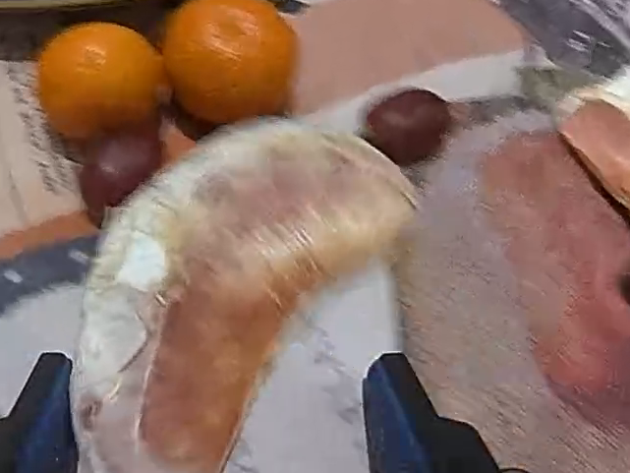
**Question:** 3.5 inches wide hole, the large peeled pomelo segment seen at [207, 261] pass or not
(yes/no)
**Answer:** yes

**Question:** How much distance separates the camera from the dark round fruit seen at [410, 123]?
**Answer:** 6.0 inches

